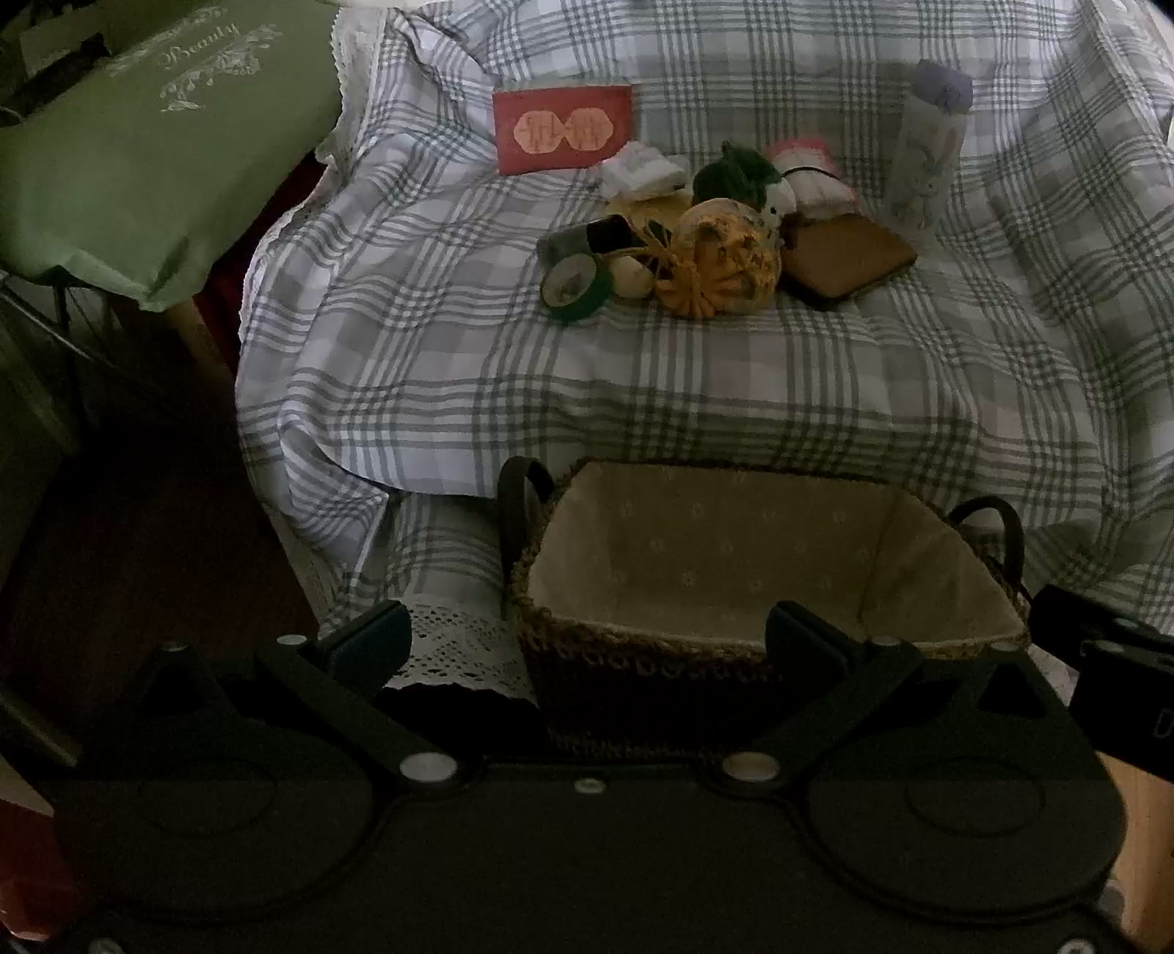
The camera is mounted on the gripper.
[request] Could a parallel gripper set to 3 inches close around the green tape roll?
(A) No (B) Yes
[reply] B
[request] From this vantage point, how far off is the green cushion?
(A) 3.2 inches (B) 11.6 inches (C) 6.1 inches
[reply] B
[request] Can you tell how far the green tape roll is from the camera?
(A) 29.0 inches (B) 13.3 inches
[reply] B
[request] Now find how far the green tape roll at x=577, y=286 is from the brown case at x=833, y=260.
(A) 8.0 inches (B) 4.9 inches
[reply] A
